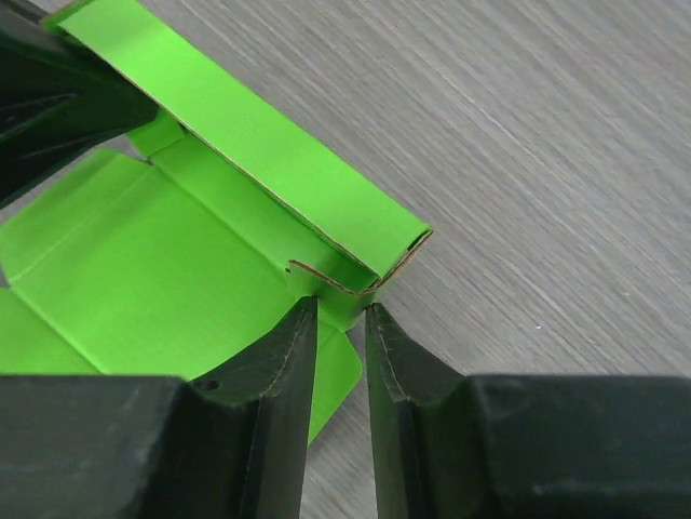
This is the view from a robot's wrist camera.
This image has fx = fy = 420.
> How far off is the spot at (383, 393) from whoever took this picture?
About 7 centimeters.
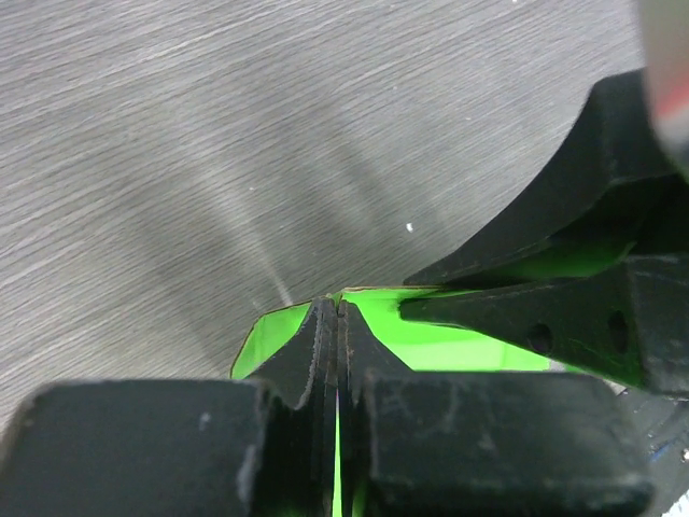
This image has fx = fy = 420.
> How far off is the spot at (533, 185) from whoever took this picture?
About 11 centimeters.
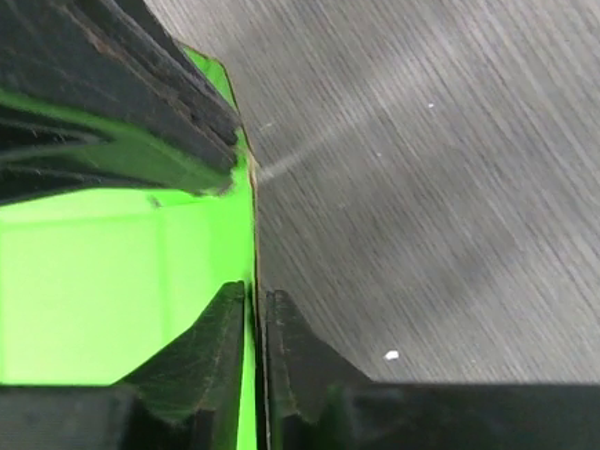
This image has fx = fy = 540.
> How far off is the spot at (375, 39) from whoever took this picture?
About 20 centimeters.
